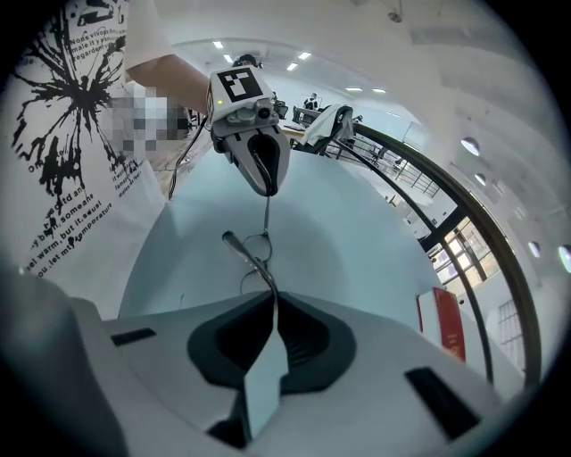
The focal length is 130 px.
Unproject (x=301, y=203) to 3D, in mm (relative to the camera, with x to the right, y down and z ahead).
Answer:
(59, -63, 356)

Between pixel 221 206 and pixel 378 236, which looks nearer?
pixel 221 206

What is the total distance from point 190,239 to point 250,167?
168 millimetres

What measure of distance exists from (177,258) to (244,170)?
0.593 feet

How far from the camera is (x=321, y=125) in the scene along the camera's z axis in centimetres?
83.4

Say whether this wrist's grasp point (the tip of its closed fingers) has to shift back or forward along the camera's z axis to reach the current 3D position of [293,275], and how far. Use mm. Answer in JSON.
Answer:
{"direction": "forward", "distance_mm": 111}

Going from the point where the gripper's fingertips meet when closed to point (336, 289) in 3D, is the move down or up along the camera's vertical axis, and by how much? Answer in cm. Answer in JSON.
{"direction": "down", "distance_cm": 5.7}

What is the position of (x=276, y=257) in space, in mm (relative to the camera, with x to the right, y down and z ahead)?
(-5, 54, 235)

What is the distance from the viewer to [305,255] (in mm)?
249

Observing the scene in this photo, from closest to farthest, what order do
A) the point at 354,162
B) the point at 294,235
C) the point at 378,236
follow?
the point at 294,235, the point at 378,236, the point at 354,162

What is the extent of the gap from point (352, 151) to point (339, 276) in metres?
1.193

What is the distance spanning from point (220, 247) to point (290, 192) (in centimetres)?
25.1

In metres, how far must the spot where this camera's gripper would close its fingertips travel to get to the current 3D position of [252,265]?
0.116

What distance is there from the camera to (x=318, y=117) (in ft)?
2.896

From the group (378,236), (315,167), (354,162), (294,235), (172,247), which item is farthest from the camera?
(354,162)

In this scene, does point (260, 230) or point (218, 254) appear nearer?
point (218, 254)

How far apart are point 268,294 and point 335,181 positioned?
0.532 meters

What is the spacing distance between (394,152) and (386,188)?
3.334m

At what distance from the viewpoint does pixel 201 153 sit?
2188 millimetres

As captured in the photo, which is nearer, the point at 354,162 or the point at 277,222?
the point at 277,222

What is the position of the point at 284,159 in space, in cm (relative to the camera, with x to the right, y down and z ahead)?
(0.8, -10.5, 19.5)

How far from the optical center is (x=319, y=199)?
1.287ft

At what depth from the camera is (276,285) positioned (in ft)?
0.659

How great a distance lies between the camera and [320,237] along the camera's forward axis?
0.287 m

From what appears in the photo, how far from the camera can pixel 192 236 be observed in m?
0.225

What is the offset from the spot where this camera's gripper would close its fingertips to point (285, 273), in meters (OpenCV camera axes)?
(0.018, 0.025, 0.111)

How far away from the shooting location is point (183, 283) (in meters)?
0.170
